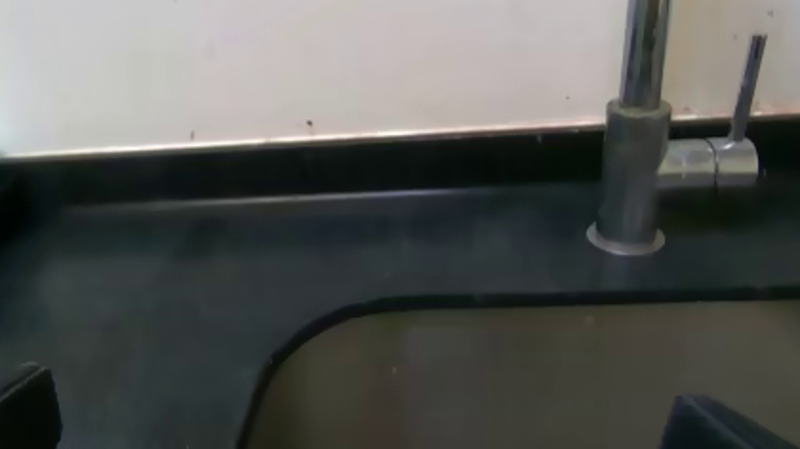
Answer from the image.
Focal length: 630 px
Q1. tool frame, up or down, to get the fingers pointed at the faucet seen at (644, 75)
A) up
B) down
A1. B) down

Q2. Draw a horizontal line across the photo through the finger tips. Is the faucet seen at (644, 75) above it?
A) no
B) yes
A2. B) yes

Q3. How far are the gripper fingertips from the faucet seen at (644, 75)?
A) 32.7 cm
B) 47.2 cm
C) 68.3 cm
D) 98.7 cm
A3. A) 32.7 cm

